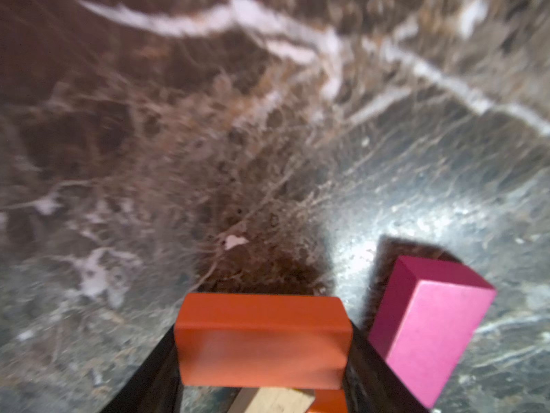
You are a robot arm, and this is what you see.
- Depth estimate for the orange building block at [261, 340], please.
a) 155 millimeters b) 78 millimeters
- b) 78 millimeters
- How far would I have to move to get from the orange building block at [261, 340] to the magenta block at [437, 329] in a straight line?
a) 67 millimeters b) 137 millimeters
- a) 67 millimeters
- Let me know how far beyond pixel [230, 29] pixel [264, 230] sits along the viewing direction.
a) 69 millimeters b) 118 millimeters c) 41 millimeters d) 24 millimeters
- d) 24 millimeters
